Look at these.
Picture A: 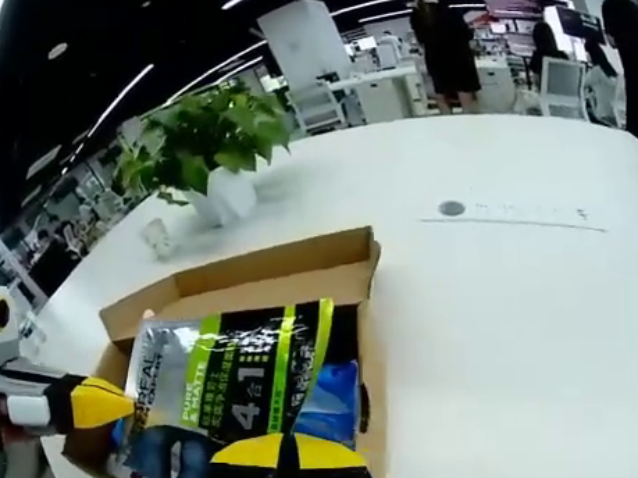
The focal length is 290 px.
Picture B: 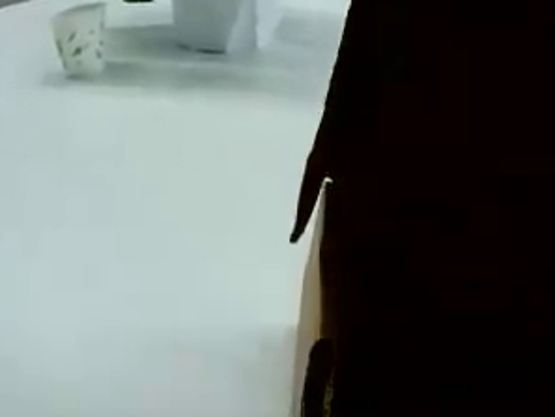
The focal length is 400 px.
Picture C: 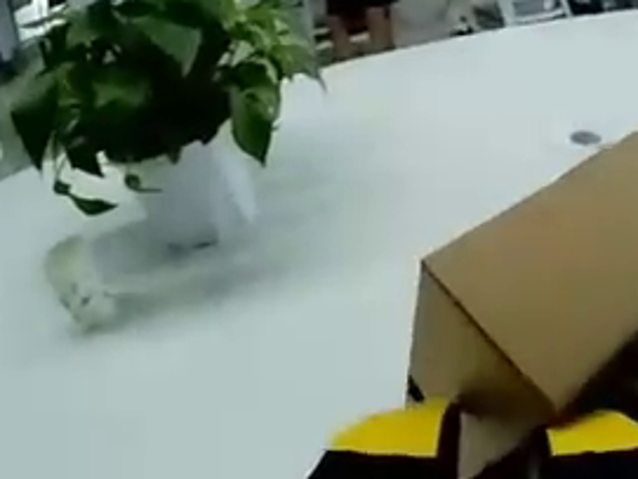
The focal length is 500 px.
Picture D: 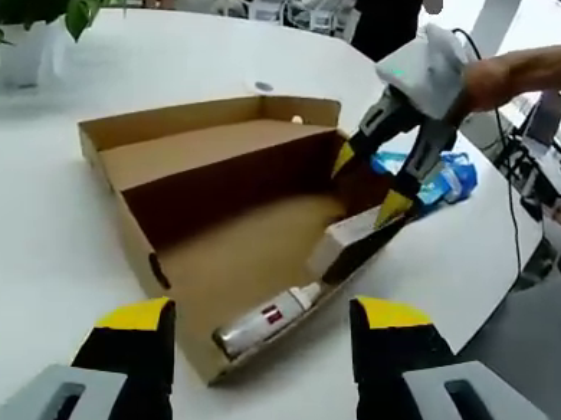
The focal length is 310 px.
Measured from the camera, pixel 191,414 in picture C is fifteen inches away.
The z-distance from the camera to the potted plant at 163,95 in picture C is eighteen inches.
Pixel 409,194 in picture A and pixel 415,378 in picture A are thirteen inches apart.
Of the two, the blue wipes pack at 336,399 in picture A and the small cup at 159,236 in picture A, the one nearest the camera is the blue wipes pack.
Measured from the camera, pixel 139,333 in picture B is seven inches away.
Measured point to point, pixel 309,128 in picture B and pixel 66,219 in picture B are eight inches apart.
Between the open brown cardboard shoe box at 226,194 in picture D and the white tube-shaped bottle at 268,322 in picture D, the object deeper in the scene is the open brown cardboard shoe box.
